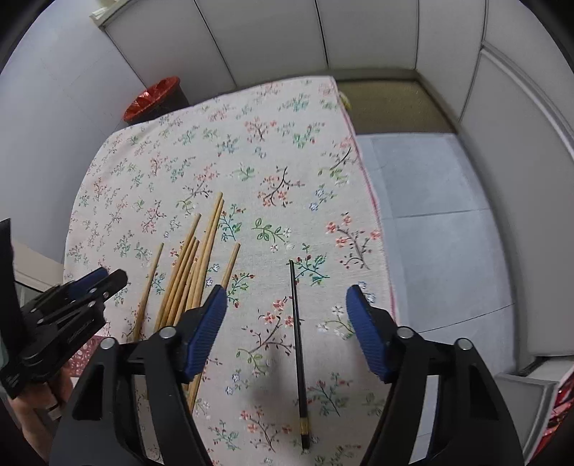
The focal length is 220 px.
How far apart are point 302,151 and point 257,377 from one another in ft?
0.858

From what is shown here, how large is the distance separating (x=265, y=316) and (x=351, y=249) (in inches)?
4.16

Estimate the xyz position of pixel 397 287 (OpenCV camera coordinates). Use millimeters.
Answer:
(261, 126, 467)

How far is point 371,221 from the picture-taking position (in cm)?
21.3

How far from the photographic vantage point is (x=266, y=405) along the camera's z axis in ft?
0.545

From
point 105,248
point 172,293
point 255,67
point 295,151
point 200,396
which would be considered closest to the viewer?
point 200,396

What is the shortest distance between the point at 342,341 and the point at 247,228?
153mm

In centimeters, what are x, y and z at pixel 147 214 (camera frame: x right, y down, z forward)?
(-21.9, -3.2, 29.8)

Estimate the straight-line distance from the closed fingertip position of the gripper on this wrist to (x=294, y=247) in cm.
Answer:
9.8

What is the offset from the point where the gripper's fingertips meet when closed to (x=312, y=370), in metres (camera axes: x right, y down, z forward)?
(0.022, 0.086, 0.043)

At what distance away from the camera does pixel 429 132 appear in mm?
602

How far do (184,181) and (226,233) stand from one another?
125 millimetres

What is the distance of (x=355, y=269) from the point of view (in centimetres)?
19.9

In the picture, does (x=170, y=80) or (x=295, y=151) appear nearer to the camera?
(x=295, y=151)

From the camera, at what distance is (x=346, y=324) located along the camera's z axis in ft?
0.597

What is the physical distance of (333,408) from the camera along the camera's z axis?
5.97 inches

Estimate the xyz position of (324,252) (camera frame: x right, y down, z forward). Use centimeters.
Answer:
(3.7, 1.7, 21.4)

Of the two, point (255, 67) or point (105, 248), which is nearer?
point (105, 248)

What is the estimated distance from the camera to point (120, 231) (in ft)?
0.994

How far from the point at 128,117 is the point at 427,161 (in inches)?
40.95

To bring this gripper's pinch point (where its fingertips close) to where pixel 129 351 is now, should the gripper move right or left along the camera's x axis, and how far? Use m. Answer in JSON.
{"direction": "left", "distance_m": 0.065}

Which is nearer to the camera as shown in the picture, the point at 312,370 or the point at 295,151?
the point at 312,370

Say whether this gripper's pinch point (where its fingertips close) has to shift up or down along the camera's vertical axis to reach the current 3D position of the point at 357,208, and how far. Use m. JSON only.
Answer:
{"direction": "up", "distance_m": 0.064}

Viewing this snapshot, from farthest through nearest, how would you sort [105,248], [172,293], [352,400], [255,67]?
1. [255,67]
2. [105,248]
3. [172,293]
4. [352,400]

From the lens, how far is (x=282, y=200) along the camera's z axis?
0.247 meters

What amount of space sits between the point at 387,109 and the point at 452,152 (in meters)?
0.291

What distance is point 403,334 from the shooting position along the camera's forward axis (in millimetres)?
72
